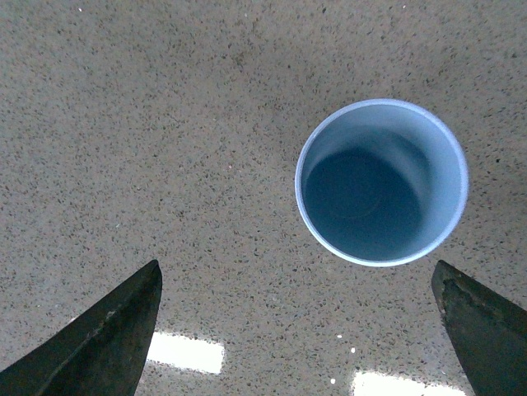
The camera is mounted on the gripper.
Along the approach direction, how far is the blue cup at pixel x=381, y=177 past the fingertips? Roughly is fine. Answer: 0.15 metres
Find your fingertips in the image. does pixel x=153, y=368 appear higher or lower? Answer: lower
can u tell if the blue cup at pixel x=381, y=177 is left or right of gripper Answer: right
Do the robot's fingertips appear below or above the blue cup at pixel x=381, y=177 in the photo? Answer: below
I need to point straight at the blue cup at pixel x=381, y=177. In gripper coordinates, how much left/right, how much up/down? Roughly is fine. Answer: right by 0.08 metres; down by 0.04 metres
